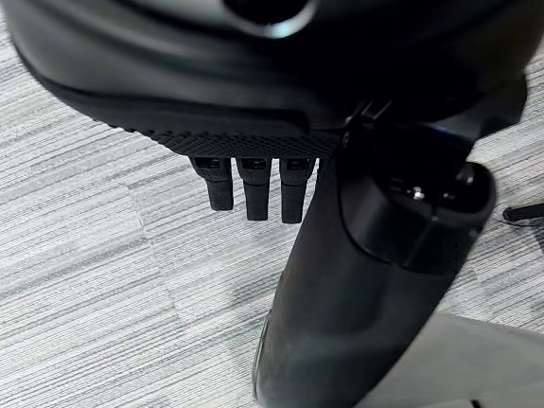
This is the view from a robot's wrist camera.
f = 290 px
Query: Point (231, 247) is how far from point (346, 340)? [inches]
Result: 18.8 inches
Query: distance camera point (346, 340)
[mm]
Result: 77 millimeters
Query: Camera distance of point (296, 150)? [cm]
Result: 8.3 centimeters
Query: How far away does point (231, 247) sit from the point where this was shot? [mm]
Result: 542 millimeters
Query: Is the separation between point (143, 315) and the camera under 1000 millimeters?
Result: Yep
